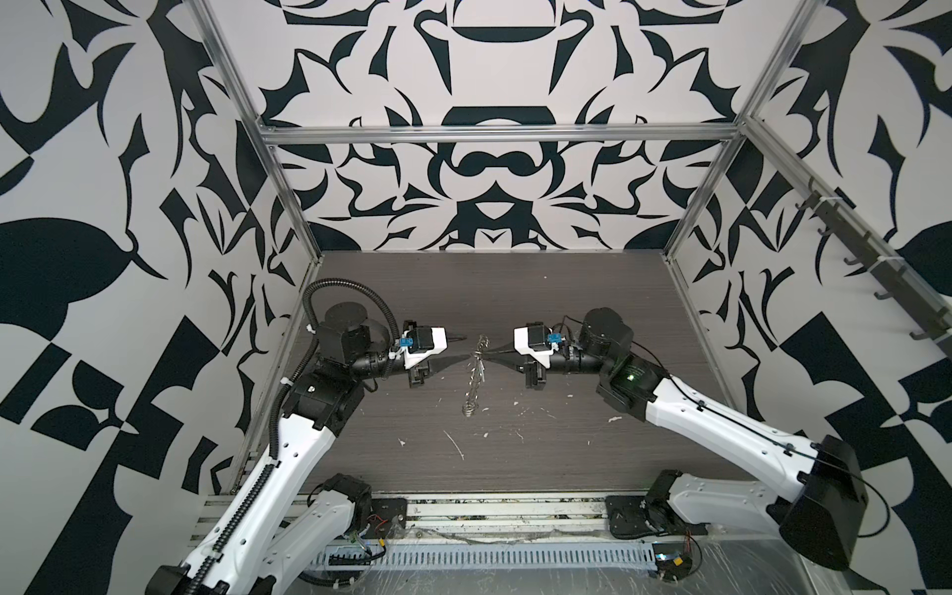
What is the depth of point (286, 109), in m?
0.910
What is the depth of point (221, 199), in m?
0.823
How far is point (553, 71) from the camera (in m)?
0.846
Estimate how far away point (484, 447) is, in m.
0.850
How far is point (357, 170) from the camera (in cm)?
104.0
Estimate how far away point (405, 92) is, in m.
0.881
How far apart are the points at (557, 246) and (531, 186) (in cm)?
26.1
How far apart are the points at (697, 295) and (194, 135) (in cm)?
135.1
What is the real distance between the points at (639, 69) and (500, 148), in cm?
36.3
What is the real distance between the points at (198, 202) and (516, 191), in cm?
77.1
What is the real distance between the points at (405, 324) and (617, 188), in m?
0.809
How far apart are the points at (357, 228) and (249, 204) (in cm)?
32.0
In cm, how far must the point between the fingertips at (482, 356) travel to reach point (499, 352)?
3.2
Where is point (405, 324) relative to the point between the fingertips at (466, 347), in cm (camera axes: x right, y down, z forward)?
-9.4, -4.2, -3.9
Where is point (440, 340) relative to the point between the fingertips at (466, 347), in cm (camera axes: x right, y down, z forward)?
-3.3, -2.5, -10.4
